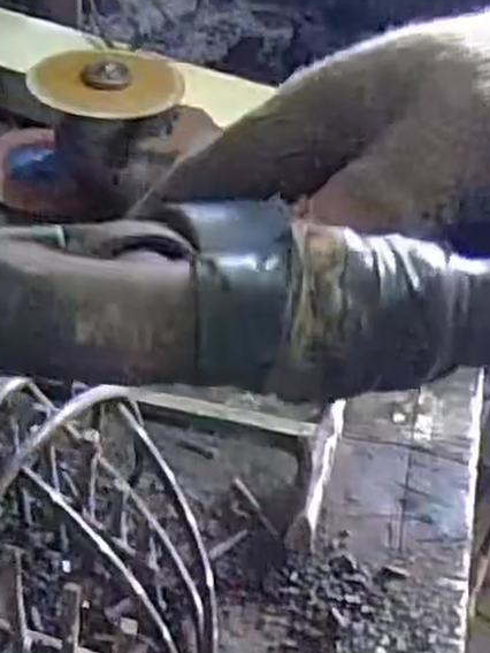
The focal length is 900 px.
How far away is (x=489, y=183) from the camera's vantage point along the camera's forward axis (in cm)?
23.8

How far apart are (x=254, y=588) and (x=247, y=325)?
0.244 m

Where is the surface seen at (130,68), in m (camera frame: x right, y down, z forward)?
(-0.070, -0.153, 0.545)

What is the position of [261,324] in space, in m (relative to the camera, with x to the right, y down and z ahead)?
(0.003, 0.000, 0.180)

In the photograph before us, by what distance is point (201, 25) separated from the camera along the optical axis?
0.777m

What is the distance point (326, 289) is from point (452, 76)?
87 mm

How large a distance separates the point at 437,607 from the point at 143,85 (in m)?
0.336

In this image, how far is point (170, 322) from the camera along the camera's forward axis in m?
0.174

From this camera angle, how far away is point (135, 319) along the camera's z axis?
0.172 m

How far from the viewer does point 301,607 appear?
1.272 ft

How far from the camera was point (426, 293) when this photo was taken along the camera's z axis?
7.56 inches

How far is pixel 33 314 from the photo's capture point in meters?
0.172

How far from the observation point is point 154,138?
0.534 metres

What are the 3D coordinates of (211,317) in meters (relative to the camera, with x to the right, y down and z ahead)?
(-0.007, -0.001, 0.177)

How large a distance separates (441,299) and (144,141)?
368mm

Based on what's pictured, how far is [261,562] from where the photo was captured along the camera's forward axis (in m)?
0.402
